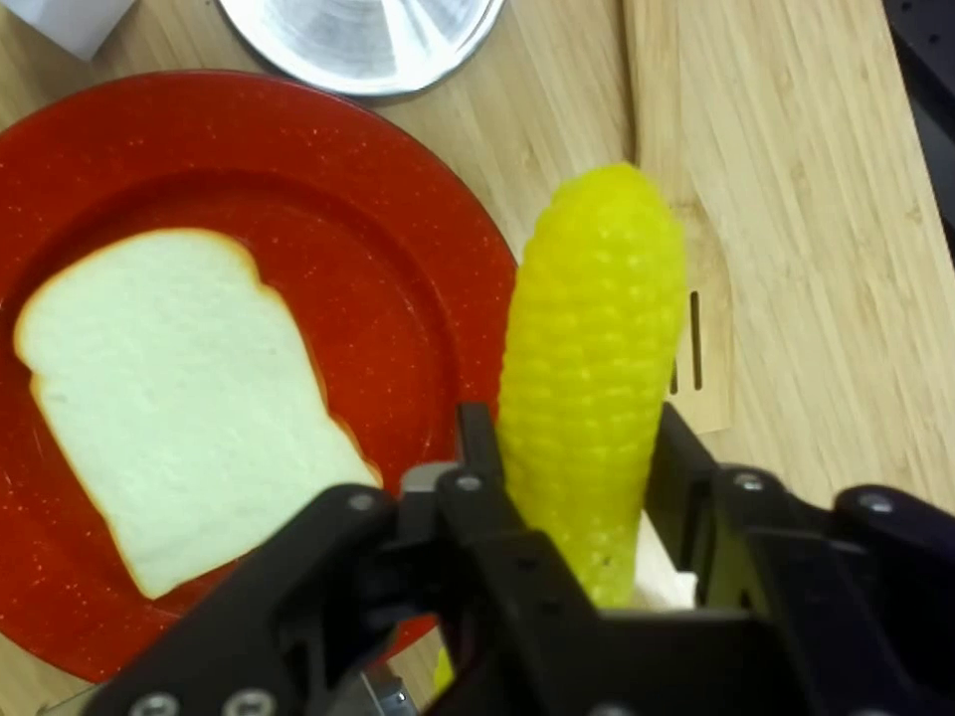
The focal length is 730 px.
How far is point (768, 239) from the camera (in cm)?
32.4
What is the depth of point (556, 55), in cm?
29.4
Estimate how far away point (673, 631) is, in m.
0.093
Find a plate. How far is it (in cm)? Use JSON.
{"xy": [228, 152], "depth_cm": 27.3}
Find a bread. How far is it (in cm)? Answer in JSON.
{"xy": [157, 339], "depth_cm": 28.0}
